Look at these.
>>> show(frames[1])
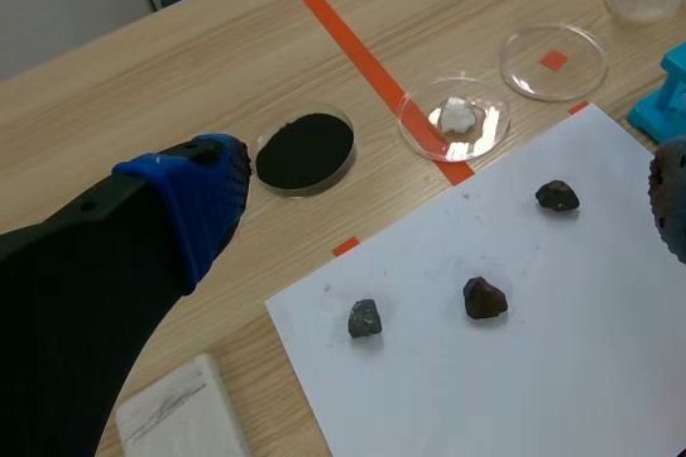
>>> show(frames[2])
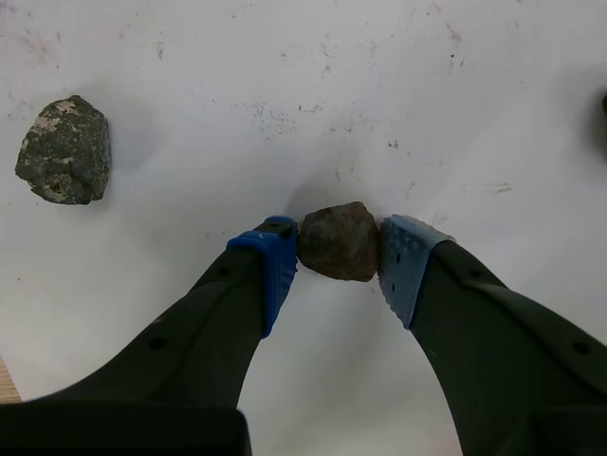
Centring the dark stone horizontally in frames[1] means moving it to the left.
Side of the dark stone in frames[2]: left.
